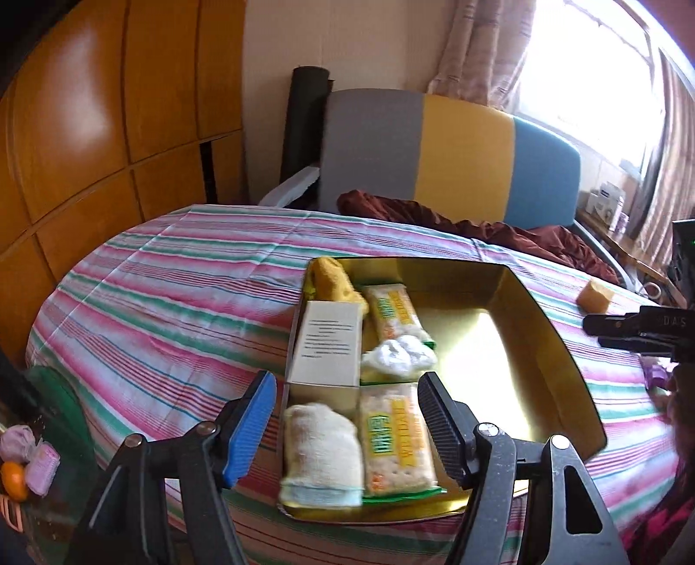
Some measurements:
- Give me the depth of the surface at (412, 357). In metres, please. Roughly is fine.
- Approx. 0.23 m
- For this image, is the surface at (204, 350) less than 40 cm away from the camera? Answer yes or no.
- Yes
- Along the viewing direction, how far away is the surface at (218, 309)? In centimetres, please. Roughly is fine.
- Approx. 32 cm
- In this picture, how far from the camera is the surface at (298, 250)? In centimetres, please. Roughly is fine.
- Approx. 43 cm
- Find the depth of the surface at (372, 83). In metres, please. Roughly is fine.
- Approx. 0.90 m
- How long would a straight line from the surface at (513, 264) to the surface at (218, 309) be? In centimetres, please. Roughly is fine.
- Approx. 50 cm
